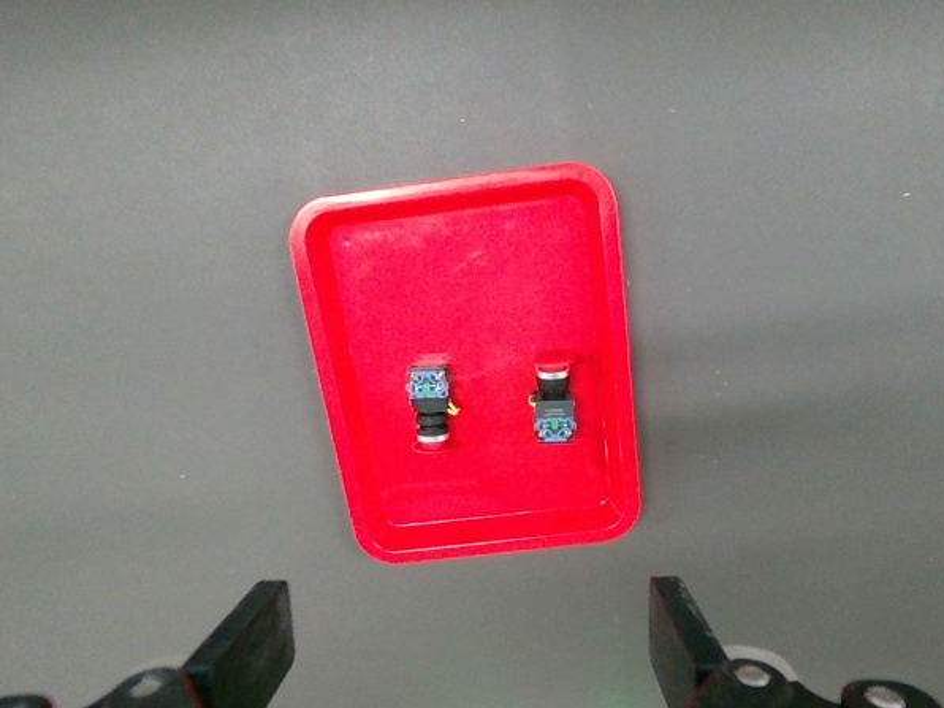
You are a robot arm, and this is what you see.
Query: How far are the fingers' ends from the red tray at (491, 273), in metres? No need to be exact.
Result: roughly 0.40 metres
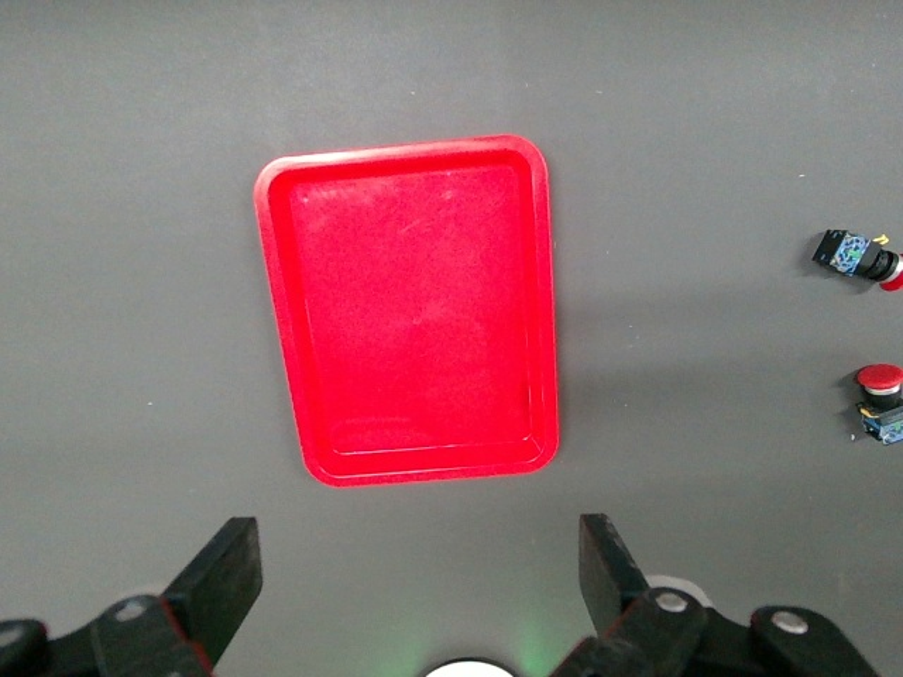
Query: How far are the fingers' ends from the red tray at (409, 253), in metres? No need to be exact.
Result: roughly 0.40 metres
